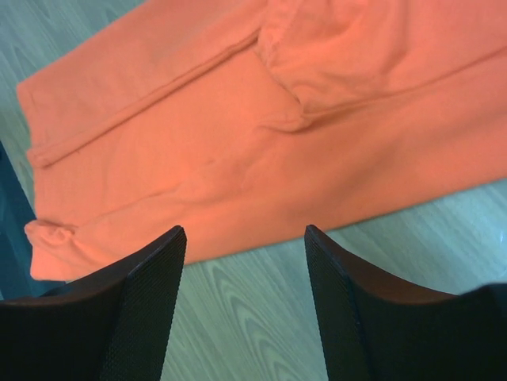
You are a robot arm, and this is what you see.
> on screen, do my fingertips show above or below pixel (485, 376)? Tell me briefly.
In the image, the fingertips are above pixel (485, 376).
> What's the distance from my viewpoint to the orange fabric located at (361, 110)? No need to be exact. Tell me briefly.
206 millimeters from the camera.
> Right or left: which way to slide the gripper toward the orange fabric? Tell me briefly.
My answer: right.
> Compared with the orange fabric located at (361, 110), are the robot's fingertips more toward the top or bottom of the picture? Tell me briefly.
The robot's fingertips are nearer the bottom of the picture than the orange fabric located at (361, 110).
